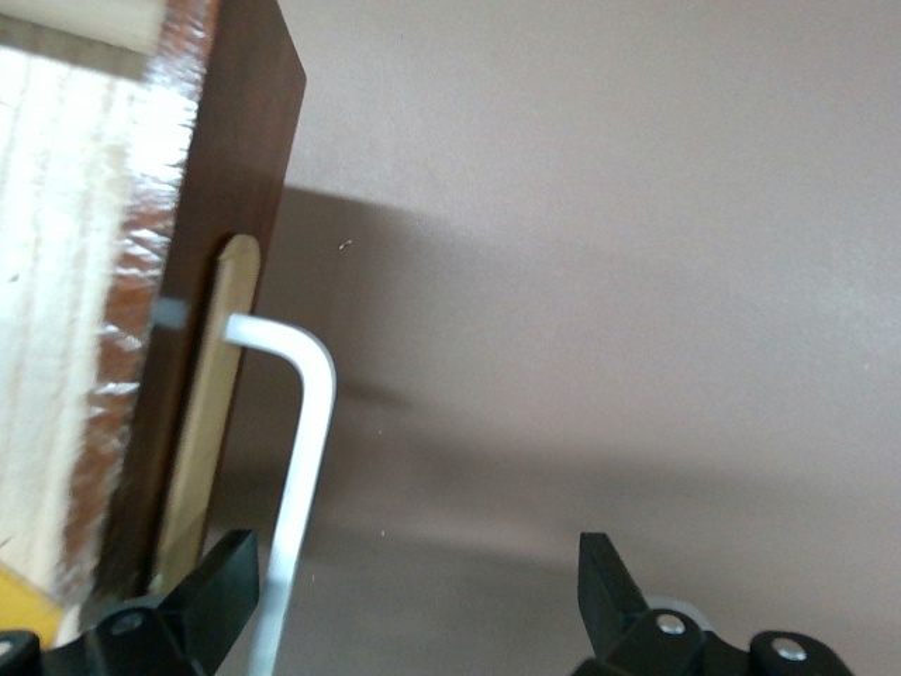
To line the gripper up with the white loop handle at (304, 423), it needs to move 3 cm left.
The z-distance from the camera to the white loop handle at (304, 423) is 15 cm.
